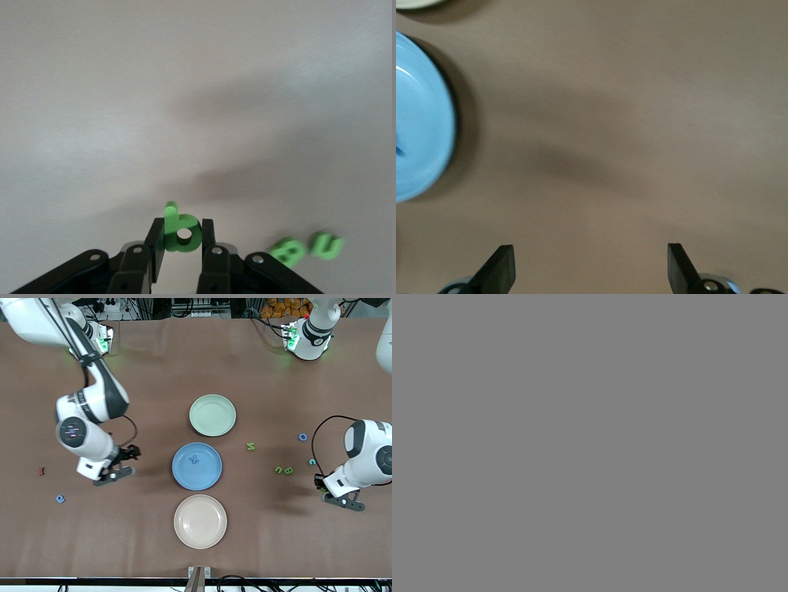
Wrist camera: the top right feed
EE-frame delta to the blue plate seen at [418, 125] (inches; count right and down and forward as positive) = [-8.1, -3.0, +5.6]
